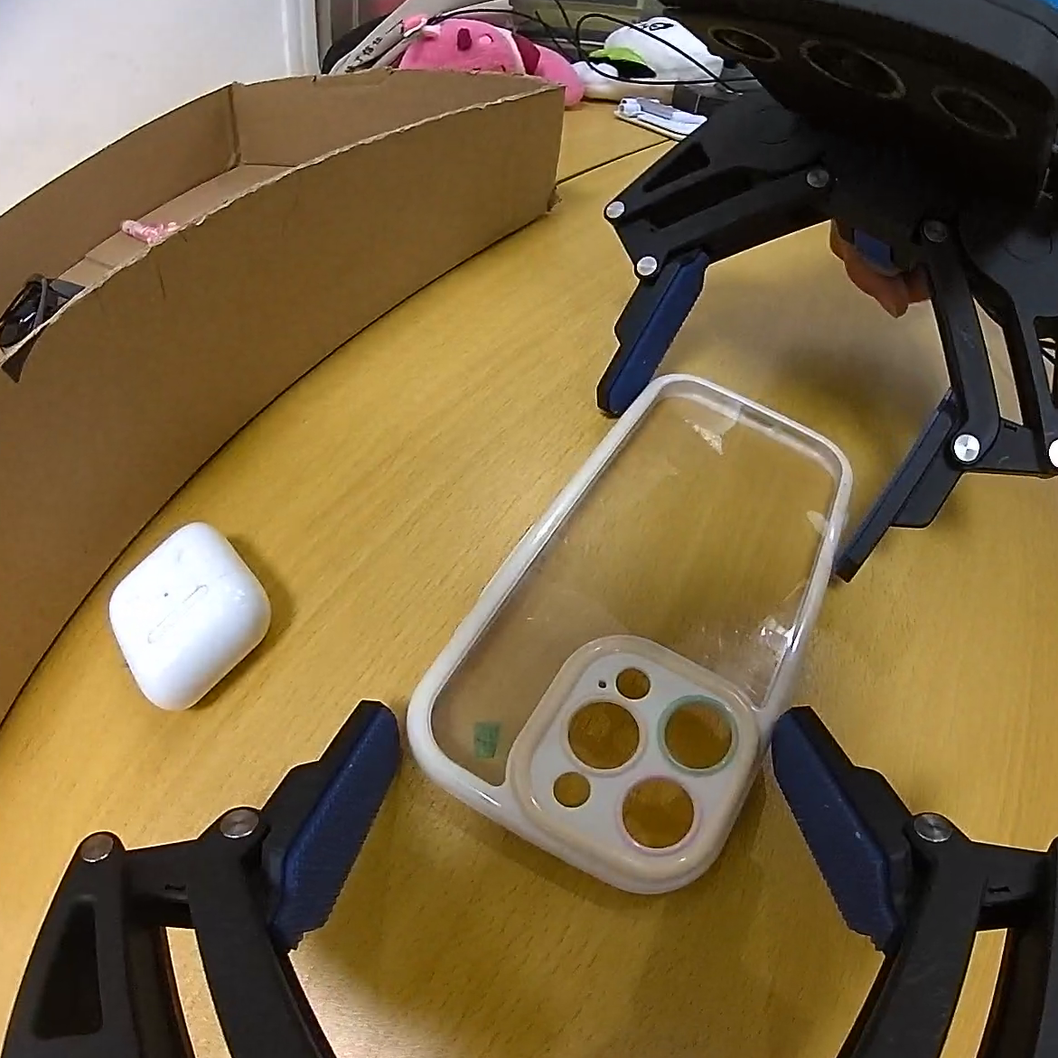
> Say someone nudges the white earbud case at pixel (188, 614) straight toward the middle of the picture. Would it slide right or left?
right
> If both sat the same distance from one lamp, which of the white earbud case at pixel (188, 614) or the phone case at pixel (640, 623) would cast the smaller shadow?
the white earbud case
> Is a small cleared corner of the counter enough for the white earbud case at pixel (188, 614) if it's enough for the phone case at pixel (640, 623)?
yes
